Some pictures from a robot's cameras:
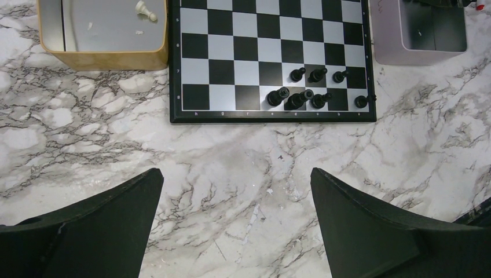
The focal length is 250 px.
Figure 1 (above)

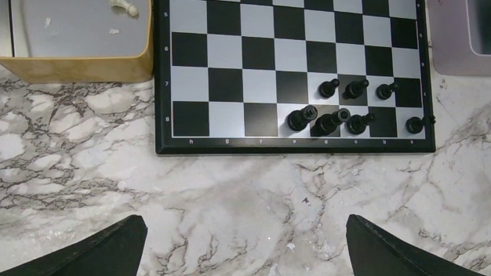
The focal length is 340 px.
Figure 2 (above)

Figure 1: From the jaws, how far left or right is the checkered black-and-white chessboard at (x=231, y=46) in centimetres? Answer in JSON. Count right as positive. {"right_cm": -1.2}
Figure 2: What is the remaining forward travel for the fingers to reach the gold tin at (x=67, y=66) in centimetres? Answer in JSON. {"estimate_cm": 15.5}
